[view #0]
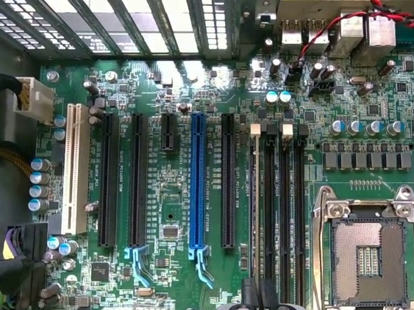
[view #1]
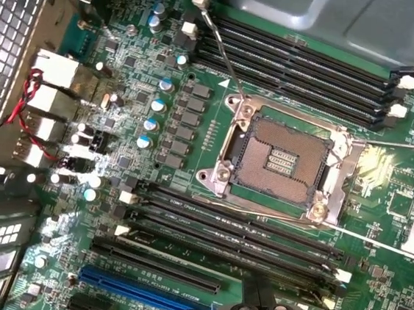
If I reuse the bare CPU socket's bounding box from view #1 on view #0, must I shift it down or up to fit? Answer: down
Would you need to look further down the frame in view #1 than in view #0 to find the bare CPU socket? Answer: no
